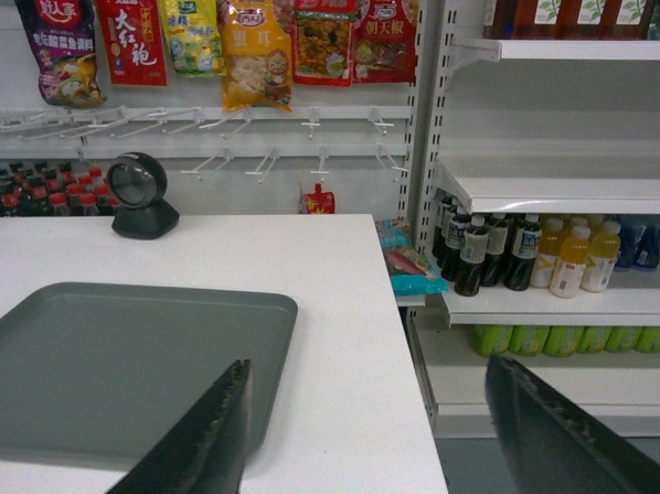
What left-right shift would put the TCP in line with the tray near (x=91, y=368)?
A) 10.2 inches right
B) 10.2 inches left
B)
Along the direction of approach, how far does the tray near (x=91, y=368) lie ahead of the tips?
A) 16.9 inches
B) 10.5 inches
B)
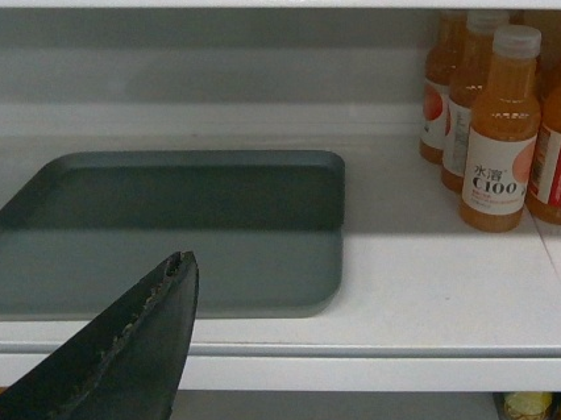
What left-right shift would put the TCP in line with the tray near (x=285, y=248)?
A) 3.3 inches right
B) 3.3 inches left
B)
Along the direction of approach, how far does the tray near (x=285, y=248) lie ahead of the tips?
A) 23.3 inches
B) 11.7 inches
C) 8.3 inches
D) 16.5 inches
B)
